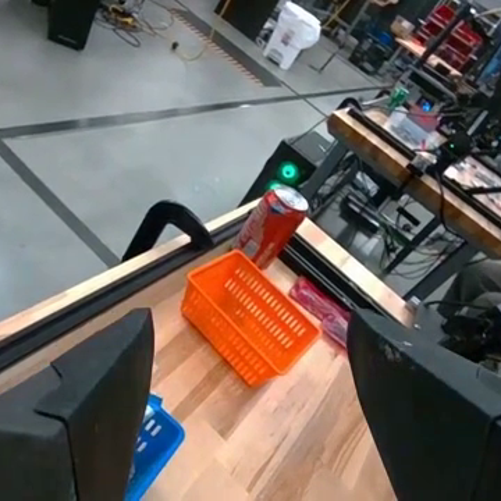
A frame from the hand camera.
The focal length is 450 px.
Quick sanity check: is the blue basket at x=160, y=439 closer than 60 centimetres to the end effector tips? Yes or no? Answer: Yes.
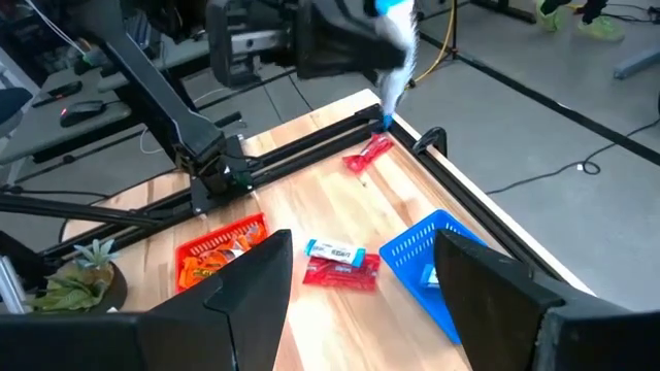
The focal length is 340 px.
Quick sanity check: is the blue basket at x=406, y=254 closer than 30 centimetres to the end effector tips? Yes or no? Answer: No.
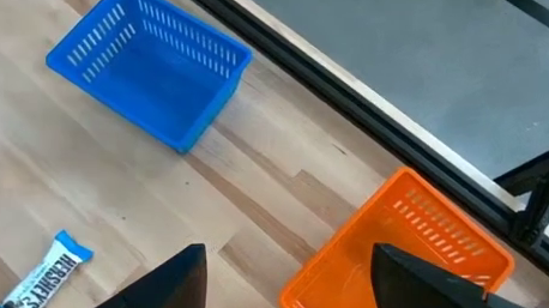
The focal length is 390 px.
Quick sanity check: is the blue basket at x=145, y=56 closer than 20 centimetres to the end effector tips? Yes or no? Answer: No.
